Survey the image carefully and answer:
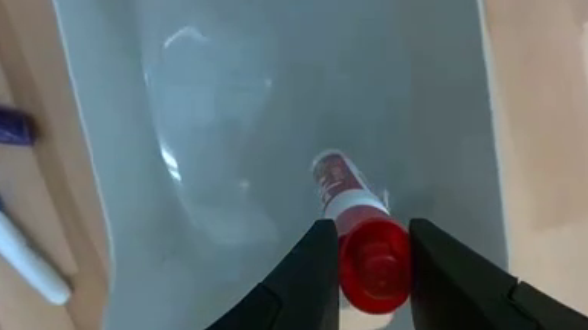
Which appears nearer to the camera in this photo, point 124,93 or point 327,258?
point 327,258

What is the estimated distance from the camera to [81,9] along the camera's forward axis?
186 mm

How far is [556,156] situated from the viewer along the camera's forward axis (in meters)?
0.24

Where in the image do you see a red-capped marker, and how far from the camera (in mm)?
[359,234], 101 mm

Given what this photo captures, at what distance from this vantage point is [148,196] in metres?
0.22

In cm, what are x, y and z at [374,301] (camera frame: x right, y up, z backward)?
(1.6, -2.7, -9.6)

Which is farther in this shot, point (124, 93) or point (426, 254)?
point (124, 93)

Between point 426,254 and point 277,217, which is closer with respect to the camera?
point 426,254

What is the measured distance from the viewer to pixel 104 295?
0.809ft

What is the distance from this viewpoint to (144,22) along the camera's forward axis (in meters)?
0.23

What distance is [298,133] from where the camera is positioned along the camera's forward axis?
0.23 m

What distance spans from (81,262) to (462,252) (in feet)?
0.67

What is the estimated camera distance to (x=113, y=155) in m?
0.19

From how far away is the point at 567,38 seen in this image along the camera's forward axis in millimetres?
232

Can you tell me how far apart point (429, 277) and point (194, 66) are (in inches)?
6.66

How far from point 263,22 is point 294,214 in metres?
0.09

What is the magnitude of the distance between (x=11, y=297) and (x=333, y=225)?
0.20 meters

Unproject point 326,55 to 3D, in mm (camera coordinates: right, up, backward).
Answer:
(15, 50, -229)

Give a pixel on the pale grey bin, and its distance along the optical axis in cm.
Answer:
(309, 72), 23.0 cm
